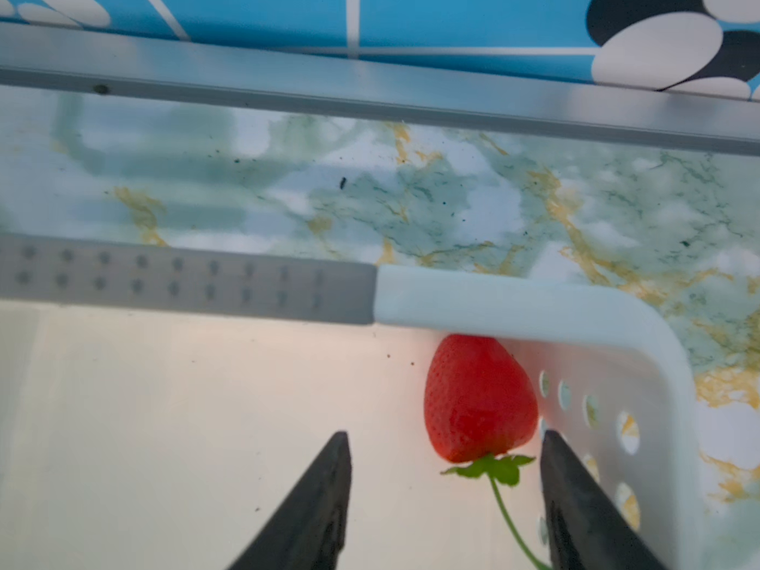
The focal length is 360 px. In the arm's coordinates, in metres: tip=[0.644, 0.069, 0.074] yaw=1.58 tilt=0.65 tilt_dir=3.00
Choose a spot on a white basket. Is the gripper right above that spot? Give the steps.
White basket: pixel (133, 431)
Spot straight below the gripper: (421, 405)
Gap right in the image ~ -0.106 m
Gap up in the image ~ -0.006 m
Image right, in the arm's axes = (cos(yaw), sin(yaw)) = (cos(1.58), sin(1.58)) = (-0.009, 1.000)
Image up, in the arm's axes = (-sin(yaw), cos(yaw)) = (-1.000, -0.009)
Move = gap right * image right + gap up * image up = -0.106 * (-0.009, 1.000) + (-0.006) * (-1.000, -0.009) = (0.007, -0.106) m
Goal = tip + move = (0.644, 0.069) + (0.007, -0.106) = (0.651, -0.037) m
Distance to move = sqrt(0.007**2 + (-0.106)**2) = 0.106 m
Lined up (within 0.02 m)? 0.106 >= 0.02, so no
